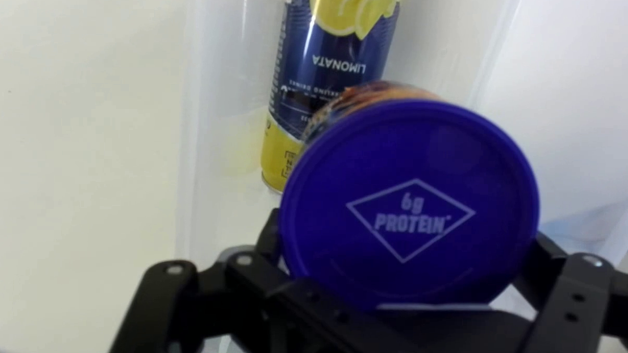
I'd like the distance from the camera to the spot at x=159, y=248. Give it in centimetres.
30.9 cm from the camera.
If you measured straight from the spot at x=62, y=247 to the spot at x=411, y=198 with a ruler, what would you get (centimetres)?
That's roughly 31.0 cm.
Who's closer to the camera, the spot at x=351, y=83 or the spot at x=565, y=77?
The spot at x=351, y=83 sits closer.
camera to the spot at x=450, y=35 distance pls
Give it in centimetres.
Around 22.7 cm.
